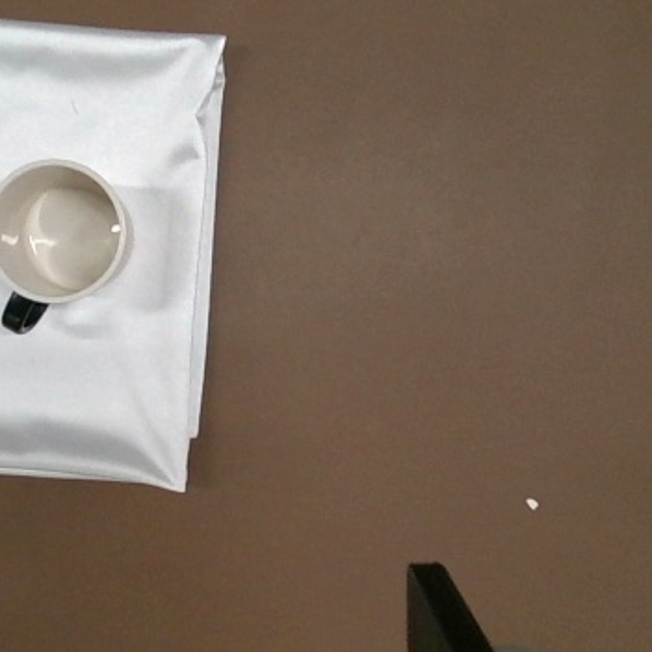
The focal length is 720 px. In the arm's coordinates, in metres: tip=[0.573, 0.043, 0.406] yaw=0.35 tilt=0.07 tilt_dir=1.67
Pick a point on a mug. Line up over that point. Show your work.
Mug: at (58, 233)
Spot straight below the gripper: (219, 364)
Offset right in the image: about -0.123 m
Offset up in the image: about 0.103 m
Image right, in the arm's axes = (cos(yaw), sin(yaw)) = (cos(0.35), sin(0.35)) = (0.939, 0.343)
Image up, in the arm's axes = (-sin(yaw), cos(yaw)) = (-0.343, 0.939)
Move = offset right * image right + offset up * image up = -0.123 * (0.939, 0.343) + 0.103 * (-0.343, 0.939) = (-0.151, 0.055) m
New position = tip + move = (0.573, 0.043) + (-0.151, 0.055) = (0.422, 0.098) m
Distance to move = sqrt((-0.151)^2 + 0.055^2) = 0.161 m
Lined up before moving (within 0.02 m)? 0.161 >= 0.02, so no
